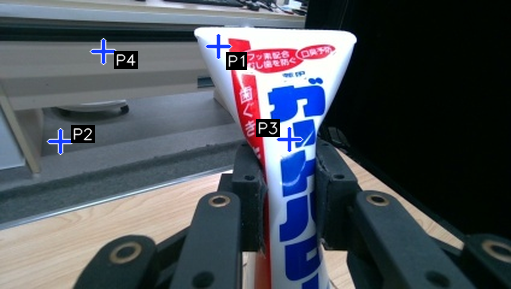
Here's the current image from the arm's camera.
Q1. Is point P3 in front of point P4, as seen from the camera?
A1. yes

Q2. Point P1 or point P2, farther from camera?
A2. point P2

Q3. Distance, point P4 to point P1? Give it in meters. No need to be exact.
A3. 1.2 m

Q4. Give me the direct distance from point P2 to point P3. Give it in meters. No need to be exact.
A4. 1.7 m

